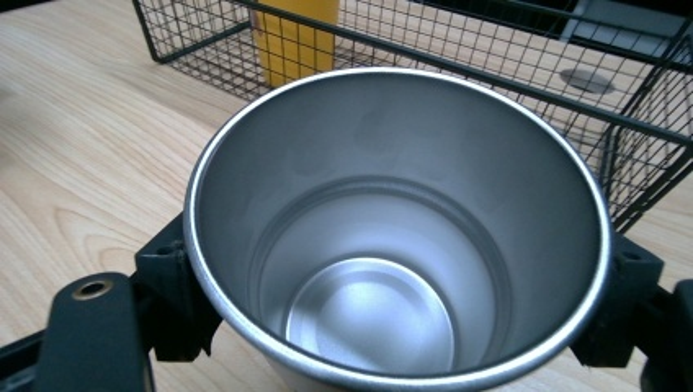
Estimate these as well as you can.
is point [93, 110] nearer to camera compared to point [118, 268]

no

is point [638, 152] nearer to camera compared to point [200, 26]

yes

is point [121, 167] nearer to camera compared to point [67, 17]

yes

